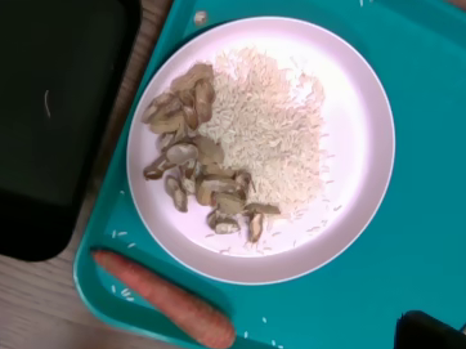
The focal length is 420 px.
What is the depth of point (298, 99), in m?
0.292
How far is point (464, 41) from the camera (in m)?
0.298
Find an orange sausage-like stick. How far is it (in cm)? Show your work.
Position in the image: (202, 321)
Opposite edges: (95, 251), (232, 342)
Span in the image = sqrt((232 - 95)^2 + (342 - 251)^2) = 164 px
Real span ≈ 12.5 cm
Distance from the camera = focal length * real span / span in the image = 420 * 12.5 / 164 = 32.0 cm
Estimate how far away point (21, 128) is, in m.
0.282
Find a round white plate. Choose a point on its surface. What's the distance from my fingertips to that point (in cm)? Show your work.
Where the fingertips would meet: pixel (192, 327), depth ≈ 9.5 cm
Round white plate: pixel (303, 242), depth ≈ 32.3 cm
Ahead = object depth - fingertip depth = 32.3 - 9.5 = 22.8 cm
Right of the fingertips ≈ 8.3 cm
Down from the fingertips ≈ 1.5 cm
Straight-line distance = sqrt(ahead^2 + right^2 + down^2) = sqrt(22.8^2 + 8.3^2 + 1.5^2) = 24.3 cm
